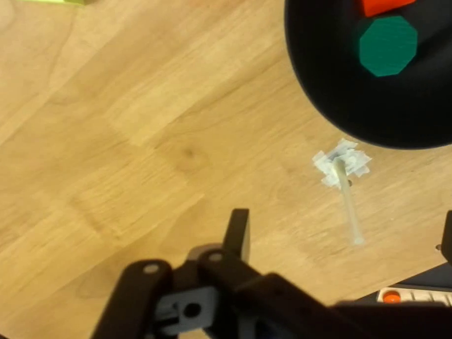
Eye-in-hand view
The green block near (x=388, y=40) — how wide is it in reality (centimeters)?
3.7

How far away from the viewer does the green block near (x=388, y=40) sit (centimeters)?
23.7

